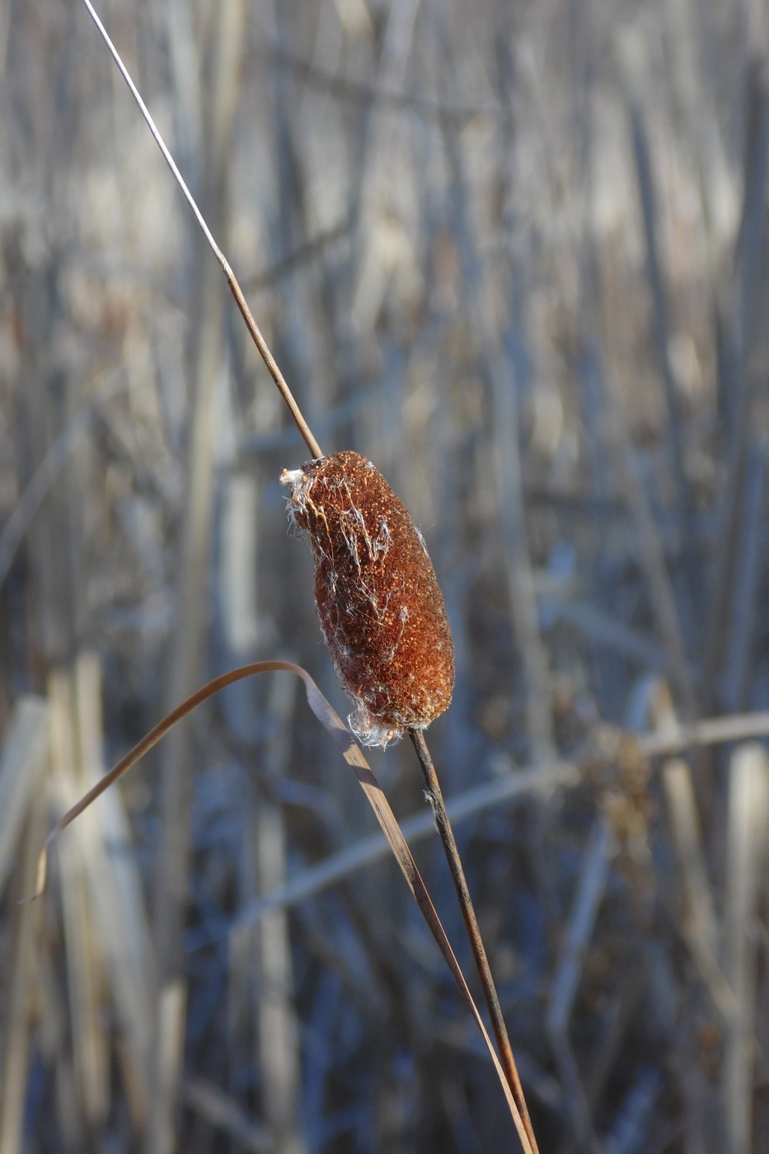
The surface at (351, 484) lies at roughly 0.396 m from the camera.
Looking through the camera, the curved dry leaf blade at (363, 782) is about 0.419 m away.
The distance between the lens and the surface at (364, 662) is 0.411 m.
From the lens, the surface at (397, 561) is about 0.397 m away.
The distance from the camera to the surface at (357, 668) comes out to 0.413 m.
